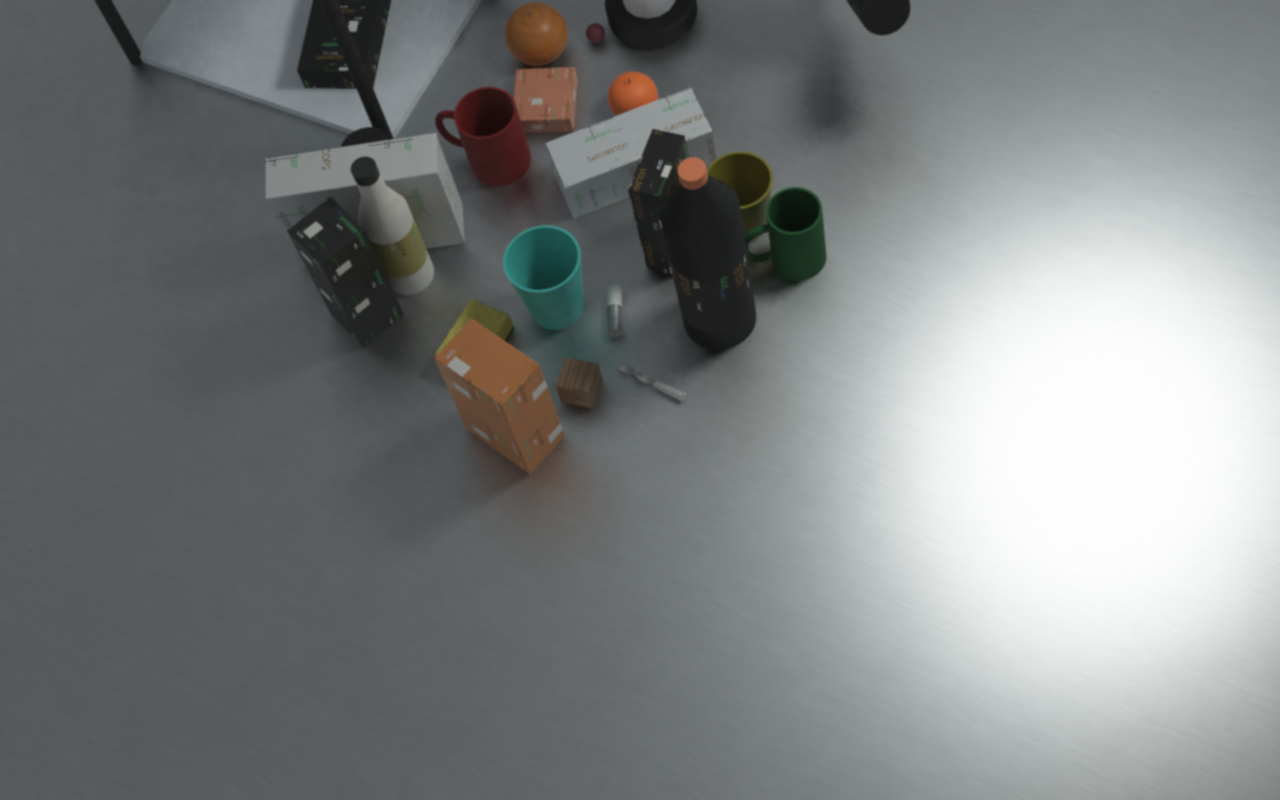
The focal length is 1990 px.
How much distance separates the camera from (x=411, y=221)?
7.712ft

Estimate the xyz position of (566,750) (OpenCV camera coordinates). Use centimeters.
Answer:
(-7.9, 37.7, 214.4)

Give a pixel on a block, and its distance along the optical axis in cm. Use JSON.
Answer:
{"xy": [579, 382], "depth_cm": 231.0}

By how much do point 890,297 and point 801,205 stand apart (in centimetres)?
15.1

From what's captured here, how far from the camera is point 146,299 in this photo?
2.494 meters

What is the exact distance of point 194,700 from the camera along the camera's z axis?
7.311ft

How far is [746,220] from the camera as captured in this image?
236.3cm

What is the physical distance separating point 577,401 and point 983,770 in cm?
63.2

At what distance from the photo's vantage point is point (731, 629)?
218.5 cm

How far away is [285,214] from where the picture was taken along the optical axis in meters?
2.383

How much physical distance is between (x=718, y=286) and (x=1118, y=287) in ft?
1.572

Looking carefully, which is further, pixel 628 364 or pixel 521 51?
pixel 521 51

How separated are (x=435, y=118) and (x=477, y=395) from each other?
0.451 metres

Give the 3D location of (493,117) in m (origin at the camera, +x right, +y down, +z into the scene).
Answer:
(-0.184, -0.355, 2.502)

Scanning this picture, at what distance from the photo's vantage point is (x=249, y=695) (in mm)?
2223

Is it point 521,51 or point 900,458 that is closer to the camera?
point 900,458

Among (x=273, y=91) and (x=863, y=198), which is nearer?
(x=863, y=198)

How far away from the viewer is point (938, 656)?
2.139 metres
